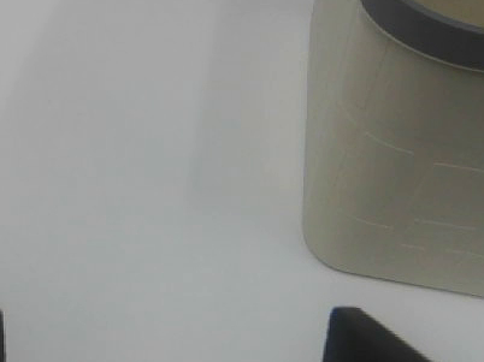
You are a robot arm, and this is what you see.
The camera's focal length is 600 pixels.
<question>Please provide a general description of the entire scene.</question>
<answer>A beige or greyish-tan container with a dark band around its rim stands at the right side of a plain, pale surface and is cut off by the edge of the photo. Dark shapes, probably parts of the gripper, intrude at the lower edges. The rest of the surface appears empty.</answer>
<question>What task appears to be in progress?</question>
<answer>Possibly approaching or positioning near a container; the exact task is unclear.</answer>
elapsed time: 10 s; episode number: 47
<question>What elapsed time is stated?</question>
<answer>10 s</answer>
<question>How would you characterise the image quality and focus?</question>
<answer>The image is somewhat soft and low in detail, with fairly even, muted lighting.</answer>
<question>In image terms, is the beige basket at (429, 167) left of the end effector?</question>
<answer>no</answer>
